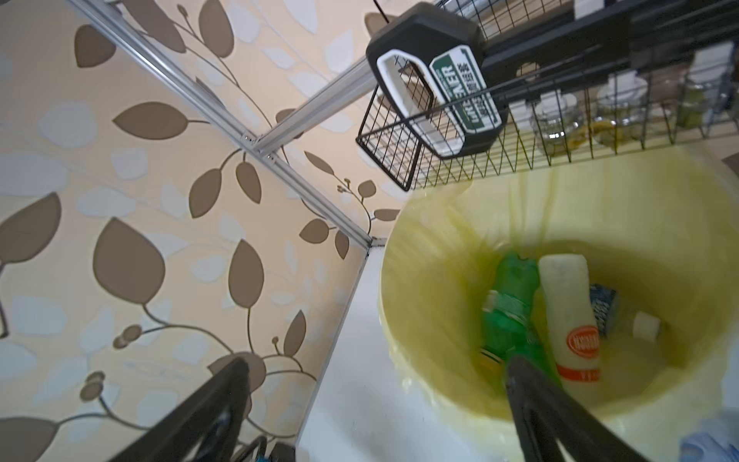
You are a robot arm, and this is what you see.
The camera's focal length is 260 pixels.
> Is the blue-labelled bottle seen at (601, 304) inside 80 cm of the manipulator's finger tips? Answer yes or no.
Yes.
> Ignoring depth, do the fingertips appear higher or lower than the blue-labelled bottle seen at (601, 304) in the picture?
Lower.
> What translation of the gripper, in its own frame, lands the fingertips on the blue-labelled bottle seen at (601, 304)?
Right by 28.8 cm, down by 14.4 cm, forward by 19.5 cm.
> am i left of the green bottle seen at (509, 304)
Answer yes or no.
Yes.
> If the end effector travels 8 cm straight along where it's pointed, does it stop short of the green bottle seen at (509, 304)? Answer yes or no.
Yes.
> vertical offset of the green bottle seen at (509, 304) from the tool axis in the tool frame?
Down by 15.3 cm.
